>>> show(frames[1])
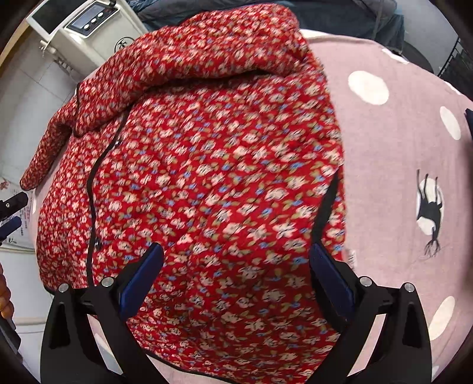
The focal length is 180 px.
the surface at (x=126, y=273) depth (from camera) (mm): 72
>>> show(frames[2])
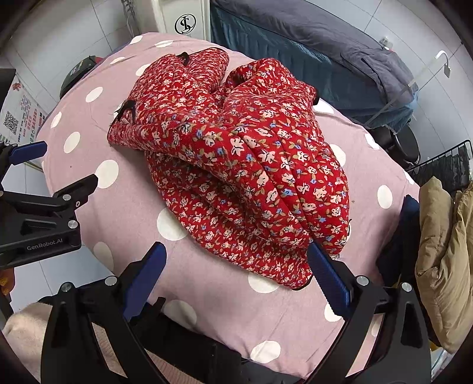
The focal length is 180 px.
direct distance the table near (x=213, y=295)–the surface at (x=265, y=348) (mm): 158
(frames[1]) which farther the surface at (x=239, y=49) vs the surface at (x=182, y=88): surface at (x=182, y=88)
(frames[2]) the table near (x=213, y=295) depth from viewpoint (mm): 276
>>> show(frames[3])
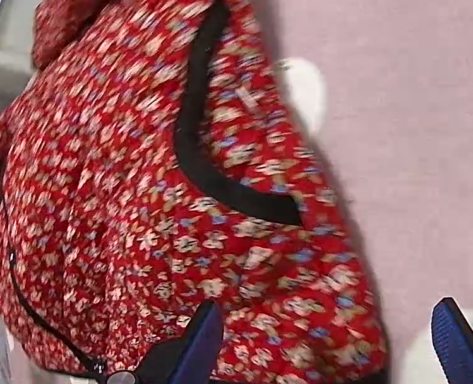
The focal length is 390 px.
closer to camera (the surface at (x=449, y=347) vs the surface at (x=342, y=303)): surface at (x=449, y=347)
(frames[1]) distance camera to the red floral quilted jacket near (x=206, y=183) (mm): 214
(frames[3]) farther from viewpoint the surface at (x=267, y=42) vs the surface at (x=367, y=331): surface at (x=267, y=42)
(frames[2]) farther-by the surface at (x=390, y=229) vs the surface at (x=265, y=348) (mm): 61
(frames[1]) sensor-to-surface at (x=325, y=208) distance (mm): 158
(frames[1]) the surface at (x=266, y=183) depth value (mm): 186
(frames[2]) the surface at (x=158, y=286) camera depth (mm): 269
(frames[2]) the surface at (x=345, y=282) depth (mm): 70
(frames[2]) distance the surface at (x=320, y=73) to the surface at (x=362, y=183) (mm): 831
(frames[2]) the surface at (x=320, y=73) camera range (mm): 794
